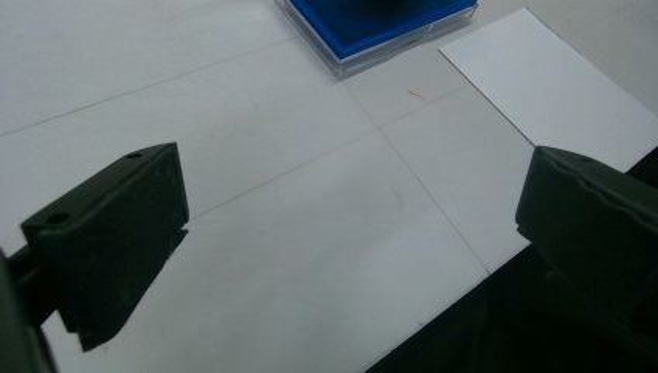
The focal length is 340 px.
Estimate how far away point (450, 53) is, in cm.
25.4
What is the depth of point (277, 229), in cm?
17.8
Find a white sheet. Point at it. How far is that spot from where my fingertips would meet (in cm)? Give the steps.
Where the fingertips would meet: pixel (343, 172), depth ~ 10.8 cm
White sheet: pixel (548, 89), depth ~ 25.2 cm
Forward = object depth - fingertip depth = 25.2 - 10.8 = 14.4 cm
Right of the fingertips ~ 16.1 cm
Down from the fingertips ~ -6.9 cm
Straight-line distance = sqrt(forward**2 + right**2 + down**2) = sqrt(14.4**2 + 16.1**2 + (-6.9)**2) = 22.7 cm
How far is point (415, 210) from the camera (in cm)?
19.4
